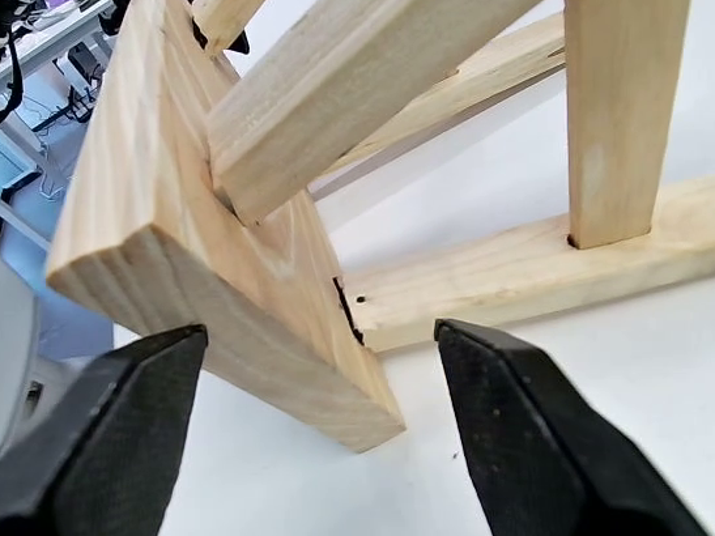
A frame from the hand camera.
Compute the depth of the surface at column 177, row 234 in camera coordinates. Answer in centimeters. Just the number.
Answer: 7.5
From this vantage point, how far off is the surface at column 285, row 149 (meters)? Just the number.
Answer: 0.096
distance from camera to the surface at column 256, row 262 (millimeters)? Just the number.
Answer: 104
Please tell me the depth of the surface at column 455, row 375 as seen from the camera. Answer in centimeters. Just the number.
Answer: 9.2
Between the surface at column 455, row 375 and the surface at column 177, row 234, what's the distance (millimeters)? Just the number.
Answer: 68
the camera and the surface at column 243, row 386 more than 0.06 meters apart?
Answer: yes
